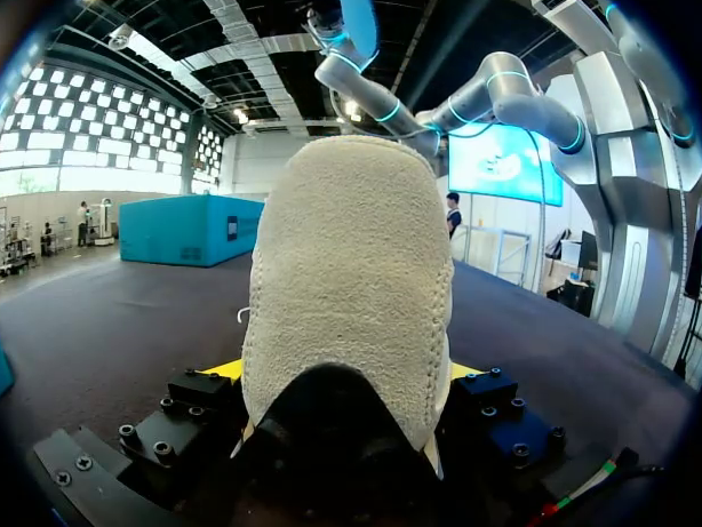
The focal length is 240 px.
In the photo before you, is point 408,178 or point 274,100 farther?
point 274,100

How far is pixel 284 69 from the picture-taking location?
3.83 metres

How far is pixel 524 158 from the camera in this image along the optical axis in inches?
57.32

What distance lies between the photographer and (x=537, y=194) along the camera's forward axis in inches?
56.50

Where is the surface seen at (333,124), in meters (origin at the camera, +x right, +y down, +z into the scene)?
(-0.511, -4.230, 6.455)

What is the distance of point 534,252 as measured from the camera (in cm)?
260.7

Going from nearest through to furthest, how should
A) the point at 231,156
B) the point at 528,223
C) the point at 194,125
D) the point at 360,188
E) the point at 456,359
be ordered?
the point at 360,188 → the point at 456,359 → the point at 528,223 → the point at 194,125 → the point at 231,156

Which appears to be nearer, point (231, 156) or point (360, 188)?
point (360, 188)

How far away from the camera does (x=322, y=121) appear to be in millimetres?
6309

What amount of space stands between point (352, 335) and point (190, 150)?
7.43 metres

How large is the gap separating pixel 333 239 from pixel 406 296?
0.02 m

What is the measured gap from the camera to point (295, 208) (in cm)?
6.4

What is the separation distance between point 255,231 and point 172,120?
6798 millimetres

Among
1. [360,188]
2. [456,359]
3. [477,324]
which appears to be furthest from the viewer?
[477,324]

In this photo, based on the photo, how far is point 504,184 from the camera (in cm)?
158.7

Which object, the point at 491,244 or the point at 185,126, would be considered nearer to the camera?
the point at 491,244

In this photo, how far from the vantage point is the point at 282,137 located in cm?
672.6

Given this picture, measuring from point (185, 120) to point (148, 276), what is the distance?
7.36m

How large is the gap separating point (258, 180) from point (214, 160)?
65.63 inches

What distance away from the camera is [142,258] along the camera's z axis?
15.42 inches

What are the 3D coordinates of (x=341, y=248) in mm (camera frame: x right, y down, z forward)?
(-2, -4, 60)

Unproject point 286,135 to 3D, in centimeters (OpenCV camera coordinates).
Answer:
(-202.5, -408.6, 673.9)
